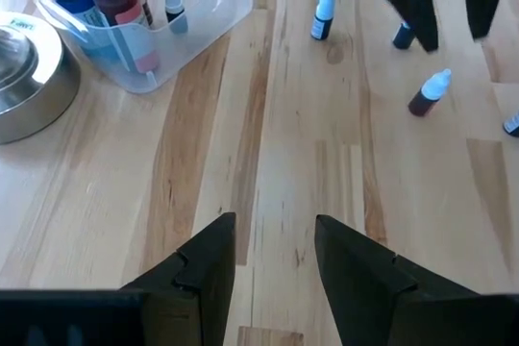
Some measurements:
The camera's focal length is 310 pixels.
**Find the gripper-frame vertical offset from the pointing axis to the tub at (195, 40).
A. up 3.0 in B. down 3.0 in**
A. up 3.0 in

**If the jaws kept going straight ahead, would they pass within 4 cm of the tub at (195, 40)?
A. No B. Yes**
A. No

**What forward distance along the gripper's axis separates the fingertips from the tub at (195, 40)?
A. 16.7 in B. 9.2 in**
B. 9.2 in

